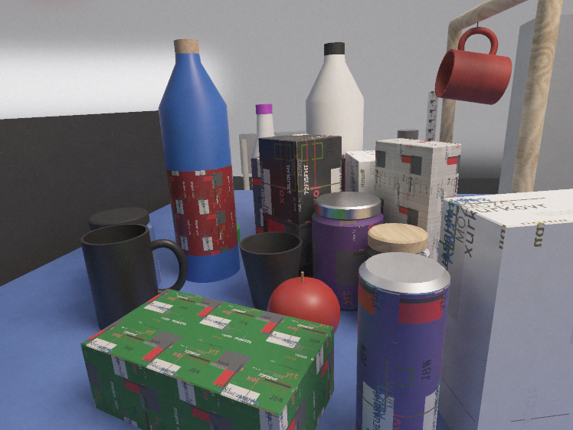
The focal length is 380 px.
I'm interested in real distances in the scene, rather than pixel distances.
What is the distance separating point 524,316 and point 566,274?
0.03m

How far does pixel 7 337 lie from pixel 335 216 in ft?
1.25

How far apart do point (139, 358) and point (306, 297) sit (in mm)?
149

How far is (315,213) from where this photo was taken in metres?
0.43

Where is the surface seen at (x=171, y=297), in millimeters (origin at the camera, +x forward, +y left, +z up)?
(350, 108, -77)

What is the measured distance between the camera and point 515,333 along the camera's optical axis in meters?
0.22

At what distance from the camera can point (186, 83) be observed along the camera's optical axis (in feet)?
1.49

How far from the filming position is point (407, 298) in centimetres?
20.7

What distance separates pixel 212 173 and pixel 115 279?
0.17m

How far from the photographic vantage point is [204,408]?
0.24 metres

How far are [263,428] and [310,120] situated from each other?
1.440 feet

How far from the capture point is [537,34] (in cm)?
42.9

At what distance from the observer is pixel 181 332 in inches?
11.60

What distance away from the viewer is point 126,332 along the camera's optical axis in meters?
0.30

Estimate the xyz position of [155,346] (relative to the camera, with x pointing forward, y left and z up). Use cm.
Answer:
(27.7, 9.7, -9.8)

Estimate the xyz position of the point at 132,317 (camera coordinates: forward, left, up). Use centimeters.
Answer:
(31.8, 13.1, -8.8)

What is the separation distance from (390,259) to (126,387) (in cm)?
21.2

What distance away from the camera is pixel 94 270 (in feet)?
1.26
